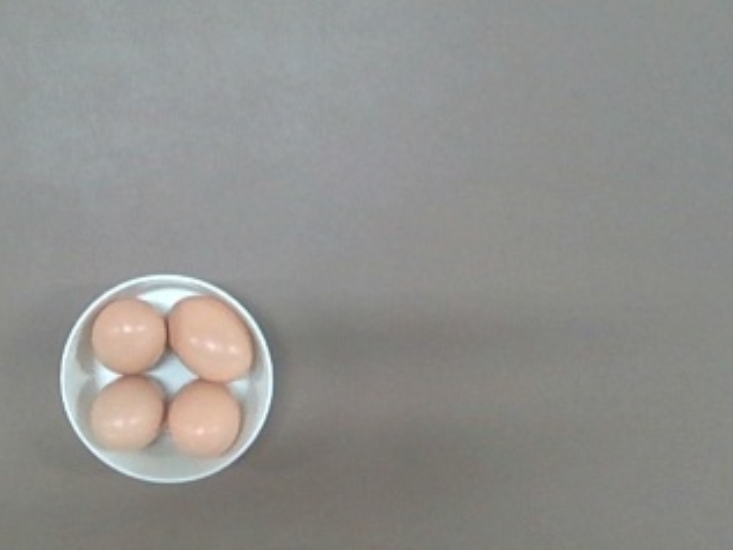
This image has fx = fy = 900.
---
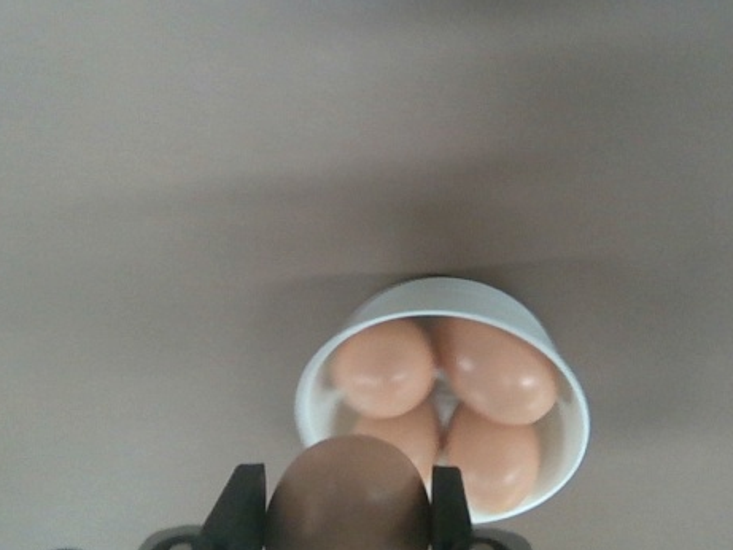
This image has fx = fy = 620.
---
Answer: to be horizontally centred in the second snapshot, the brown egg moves left.
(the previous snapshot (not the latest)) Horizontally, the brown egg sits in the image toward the left.
